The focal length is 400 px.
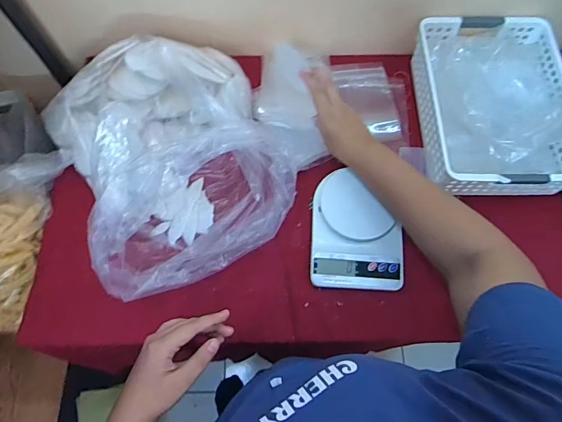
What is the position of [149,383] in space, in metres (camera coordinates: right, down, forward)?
(-0.127, 0.167, 0.384)

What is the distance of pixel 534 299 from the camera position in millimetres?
347

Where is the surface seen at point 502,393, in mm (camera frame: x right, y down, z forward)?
(141, 116, 252)

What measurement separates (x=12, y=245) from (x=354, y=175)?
1.635 feet

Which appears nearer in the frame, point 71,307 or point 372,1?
point 71,307

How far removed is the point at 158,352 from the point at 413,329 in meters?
0.34

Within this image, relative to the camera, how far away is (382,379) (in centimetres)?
31.0

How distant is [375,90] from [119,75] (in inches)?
16.68

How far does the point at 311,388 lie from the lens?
0.33 metres

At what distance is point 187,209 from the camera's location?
23.86 inches

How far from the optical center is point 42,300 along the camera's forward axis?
55.8 centimetres

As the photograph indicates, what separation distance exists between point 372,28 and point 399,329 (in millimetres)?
513

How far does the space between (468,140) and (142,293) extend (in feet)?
1.63

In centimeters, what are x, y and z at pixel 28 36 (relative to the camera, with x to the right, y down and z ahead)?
(-41.8, -28.8, 65.6)

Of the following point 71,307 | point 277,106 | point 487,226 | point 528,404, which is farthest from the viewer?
point 277,106

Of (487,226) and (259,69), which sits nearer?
(487,226)

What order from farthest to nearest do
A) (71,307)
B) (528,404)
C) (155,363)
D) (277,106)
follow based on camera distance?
1. (277,106)
2. (71,307)
3. (155,363)
4. (528,404)

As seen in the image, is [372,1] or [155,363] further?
[372,1]

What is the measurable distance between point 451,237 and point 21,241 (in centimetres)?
57.9

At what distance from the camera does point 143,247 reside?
0.57m

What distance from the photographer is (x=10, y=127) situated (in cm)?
80.4

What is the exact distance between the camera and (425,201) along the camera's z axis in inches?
19.66

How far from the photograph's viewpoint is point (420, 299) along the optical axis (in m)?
0.55
